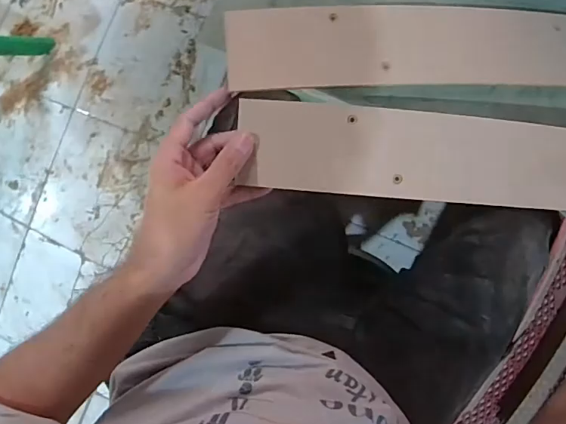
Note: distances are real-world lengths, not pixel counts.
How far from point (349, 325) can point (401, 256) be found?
53.0 centimetres

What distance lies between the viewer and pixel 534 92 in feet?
1.181

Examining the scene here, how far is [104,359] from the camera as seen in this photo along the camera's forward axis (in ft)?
1.084

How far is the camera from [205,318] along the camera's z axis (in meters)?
0.449

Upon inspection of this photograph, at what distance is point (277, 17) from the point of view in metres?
0.345

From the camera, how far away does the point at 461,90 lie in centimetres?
36.0

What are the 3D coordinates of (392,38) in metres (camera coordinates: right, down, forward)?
(0.093, -0.136, 0.351)

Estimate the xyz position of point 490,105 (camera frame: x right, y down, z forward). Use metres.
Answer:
(0.181, -0.084, 0.361)

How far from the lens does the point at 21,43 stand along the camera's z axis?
2.932 feet

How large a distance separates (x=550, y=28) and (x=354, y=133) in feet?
0.734

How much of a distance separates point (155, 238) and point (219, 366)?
142 mm

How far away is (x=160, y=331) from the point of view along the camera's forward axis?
0.450 metres

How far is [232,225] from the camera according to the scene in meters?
0.488

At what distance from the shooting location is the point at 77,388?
0.328 metres

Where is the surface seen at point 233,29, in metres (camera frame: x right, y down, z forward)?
(-0.035, -0.143, 0.344)

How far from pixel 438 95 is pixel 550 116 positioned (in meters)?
0.115
